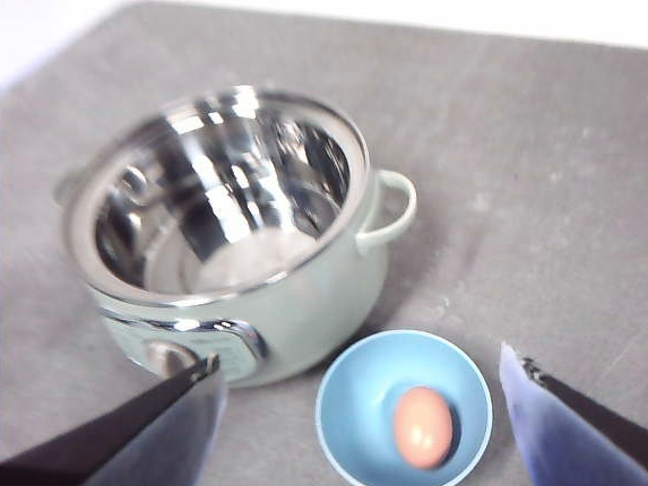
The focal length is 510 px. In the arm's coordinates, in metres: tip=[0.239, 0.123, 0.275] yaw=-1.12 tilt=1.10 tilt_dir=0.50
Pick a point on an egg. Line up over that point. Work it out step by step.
Egg: pixel (423, 426)
Spot straight below the gripper: below the image
Offset right in the image ≈ 0.023 m
Offset up in the image ≈ 0.086 m
Image right, in the arm's axes = (cos(yaw), sin(yaw)) = (cos(-1.12), sin(-1.12)) = (0.436, -0.900)
Image up, in the arm's axes = (-sin(yaw), cos(yaw)) = (0.900, 0.436)
Move = offset right * image right + offset up * image up = 0.023 * (0.436, -0.900) + 0.086 * (0.900, 0.436) = (0.087, 0.017) m
Target = tip + move = (0.239, 0.123) + (0.087, 0.017) = (0.326, 0.140) m
Length of the move = sqrt(0.087^2 + 0.017^2) = 0.089 m
Lined up already (within 0.02 m)? 0.089 >= 0.02, so no
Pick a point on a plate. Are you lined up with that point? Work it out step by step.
Plate: pixel (357, 418)
Spot straight below the gripper: below the image
Offset right in the image ≈ -0.025 m
Offset up in the image ≈ 0.103 m
Image right, in the arm's axes = (cos(yaw), sin(yaw)) = (cos(-1.12), sin(-1.12)) = (0.436, -0.900)
Image up, in the arm's axes = (-sin(yaw), cos(yaw)) = (0.900, 0.436)
Move = offset right * image right + offset up * image up = -0.025 * (0.436, -0.900) + 0.103 * (0.900, 0.436) = (0.082, 0.067) m
Target = tip + move = (0.239, 0.123) + (0.082, 0.067) = (0.321, 0.190) m
Length of the move = sqrt(0.082^2 + 0.067^2) = 0.106 m
Lined up (within 0.02 m)? 0.106 >= 0.02, so no
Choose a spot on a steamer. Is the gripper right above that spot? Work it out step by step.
Steamer: pixel (222, 226)
Spot straight below the gripper: below the image
Offset right in the image ≈ -0.155 m
Offset up in the image ≈ 0.284 m
Image right, in the arm's axes = (cos(yaw), sin(yaw)) = (cos(-1.12), sin(-1.12)) = (0.436, -0.900)
Image up, in the arm's axes = (-sin(yaw), cos(yaw)) = (0.900, 0.436)
Move = offset right * image right + offset up * image up = -0.155 * (0.436, -0.900) + 0.284 * (0.900, 0.436) = (0.188, 0.263) m
Target = tip + move = (0.239, 0.123) + (0.188, 0.263) = (0.427, 0.386) m
Length of the move = sqrt(0.188^2 + 0.263^2) = 0.323 m
Lined up (within 0.02 m)? 0.323 >= 0.02, so no
